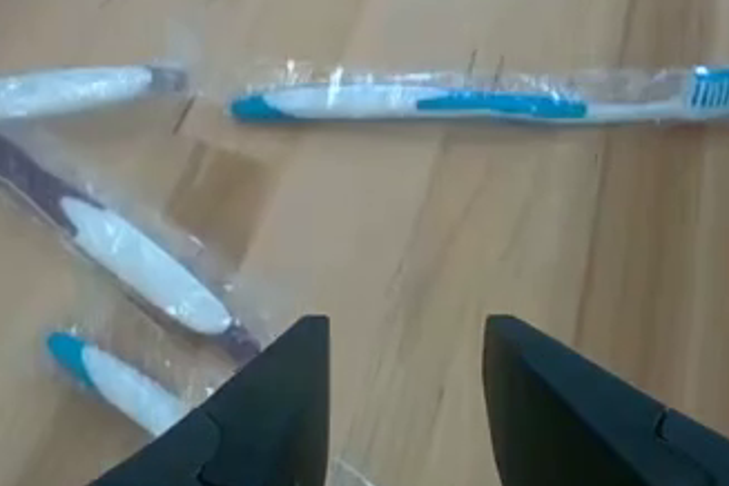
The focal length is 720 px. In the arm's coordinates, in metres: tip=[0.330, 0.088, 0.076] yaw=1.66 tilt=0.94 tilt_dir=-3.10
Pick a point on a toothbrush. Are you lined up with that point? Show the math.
Toothbrush: at (103, 373)
Going straight down, the gripper lands at: (370, 480)
Error right in the image: about -0.069 m
Error up in the image: about 0.023 m
Image right, in the arm's axes = (cos(yaw), sin(yaw)) = (cos(1.66), sin(1.66)) = (-0.089, 0.996)
Image up, in the arm's axes = (-sin(yaw), cos(yaw)) = (-0.996, -0.089)
Move = error right * image right + error up * image up = -0.069 * (-0.089, 0.996) + 0.023 * (-0.996, -0.089) = (-0.017, -0.071) m
Target = tip + move = (0.330, 0.088) + (-0.017, -0.071) = (0.313, 0.017) m
Length of the move = sqrt((-0.017)^2 + (-0.071)^2) = 0.073 m
Lined up (within 0.02 m)? 0.073 >= 0.02, so no
